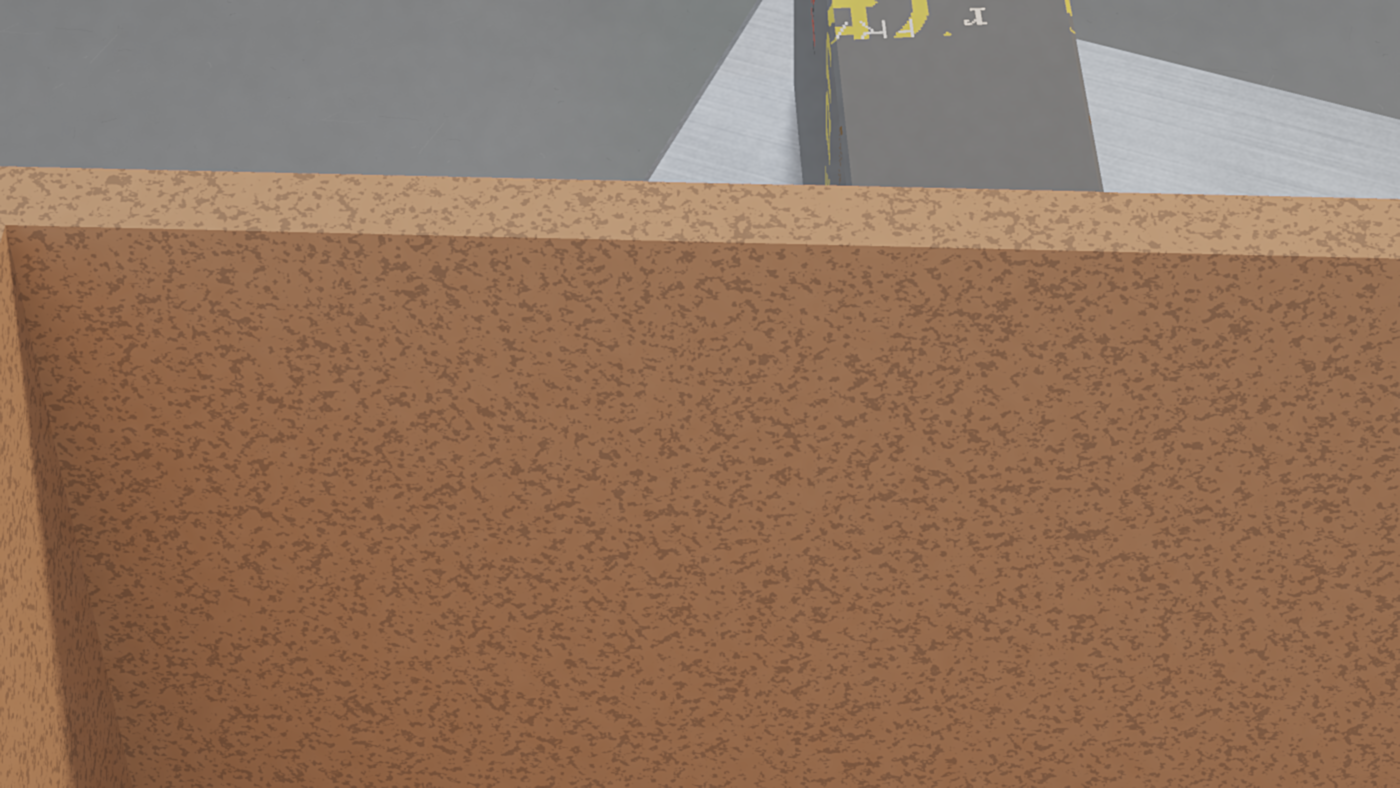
Input: Distance of the spot at pixel (1157, 187) from the lens? Answer in cm. Use a full sentence.
Output: By my estimate, the spot at pixel (1157, 187) is 63.2 centimeters from the camera.
Input: I want the one farther from the camera, the spot at pixel (884, 654) or the spot at pixel (295, 163). Use a full sentence.
Output: Between the spot at pixel (884, 654) and the spot at pixel (295, 163), the more distant from the lens is the spot at pixel (295, 163).
Input: What's the depth to the spot at pixel (1229, 324)? Answer in cm. Use a full sentence.
Output: The camera sees the spot at pixel (1229, 324) at a depth of 38.2 centimeters.
Input: Tell me the distance from the viewpoint to the spot at pixel (1199, 202). Answer in cm. Use a full sentence.
Output: The camera is separated from the spot at pixel (1199, 202) by 38.0 centimeters.
Input: Now determine: the spot at pixel (430, 716) or the spot at pixel (357, 31), which is farther from the camera? Use a full sentence.
Output: Of the spot at pixel (430, 716) and the spot at pixel (357, 31), the more remote from the camera is the spot at pixel (357, 31).
